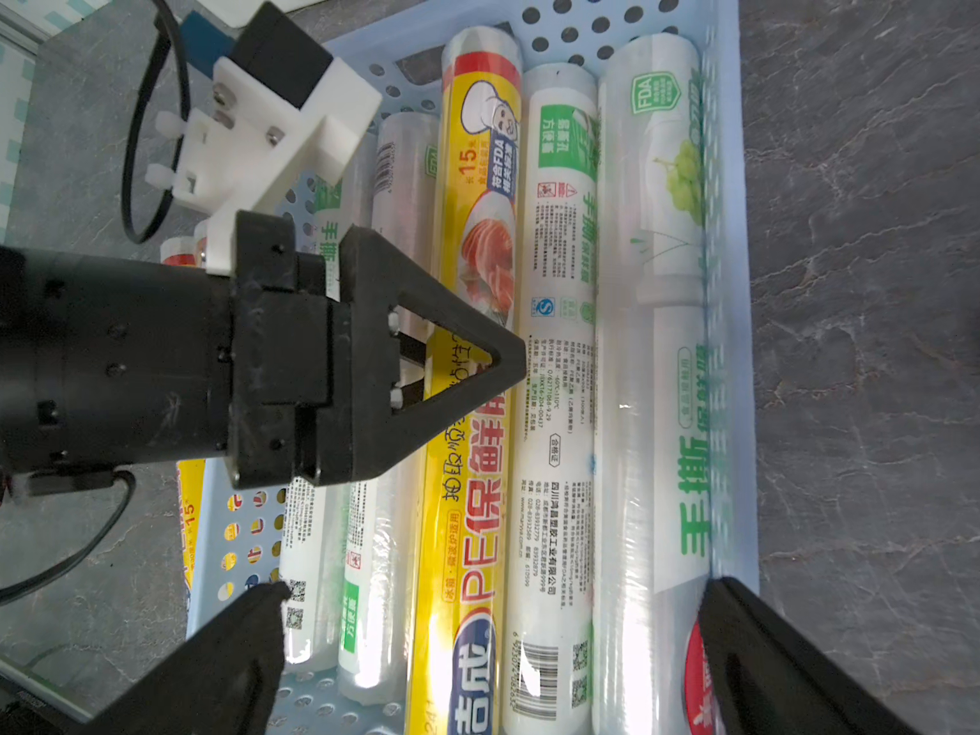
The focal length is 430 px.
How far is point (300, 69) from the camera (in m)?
0.16
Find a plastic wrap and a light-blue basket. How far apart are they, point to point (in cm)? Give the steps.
Plastic wrap: at (547, 618), depth ≈ 18.6 cm
Light-blue basket: at (326, 730), depth ≈ 20.6 cm
Gap in the image plane ≈ 12.0 cm
Depth gap = 20.6 − 18.6 = 2.0 cm
Distance = √(gap in the image plane² + depth gap²) = √(12.0² + 2.0²) = 12.2 cm
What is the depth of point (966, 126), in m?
0.19
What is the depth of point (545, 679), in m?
0.18
